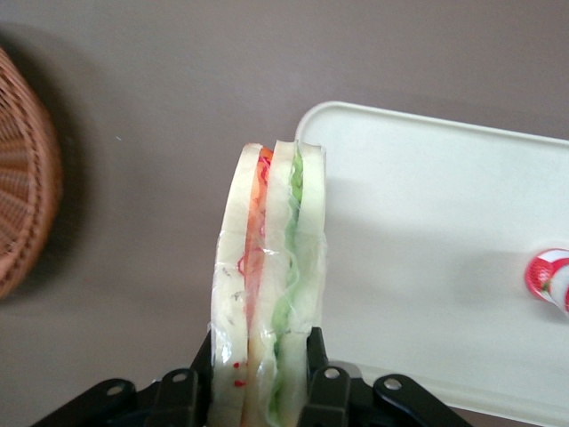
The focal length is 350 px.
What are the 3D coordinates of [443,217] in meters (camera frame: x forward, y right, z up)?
(0.313, 0.142, 0.001)

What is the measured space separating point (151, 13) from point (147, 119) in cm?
9.3

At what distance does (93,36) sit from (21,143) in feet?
0.402

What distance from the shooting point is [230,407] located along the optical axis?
123mm

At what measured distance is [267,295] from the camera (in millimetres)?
144

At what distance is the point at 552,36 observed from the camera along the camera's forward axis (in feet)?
0.930

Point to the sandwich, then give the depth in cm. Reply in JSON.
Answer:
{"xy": [267, 286], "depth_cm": 14.6}

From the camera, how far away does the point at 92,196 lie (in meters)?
0.344

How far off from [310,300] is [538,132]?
0.910 ft

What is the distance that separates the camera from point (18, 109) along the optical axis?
0.276m

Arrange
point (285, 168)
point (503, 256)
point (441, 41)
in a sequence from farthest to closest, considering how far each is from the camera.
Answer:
point (503, 256)
point (441, 41)
point (285, 168)

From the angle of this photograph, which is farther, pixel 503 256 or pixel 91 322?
pixel 91 322

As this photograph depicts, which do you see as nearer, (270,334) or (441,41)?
(270,334)

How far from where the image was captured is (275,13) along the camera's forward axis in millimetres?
300

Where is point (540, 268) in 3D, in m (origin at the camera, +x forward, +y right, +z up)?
(0.297, 0.220, -0.043)

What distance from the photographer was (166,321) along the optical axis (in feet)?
1.188

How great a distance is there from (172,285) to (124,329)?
7.8cm

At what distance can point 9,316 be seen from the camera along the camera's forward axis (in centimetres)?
37.8
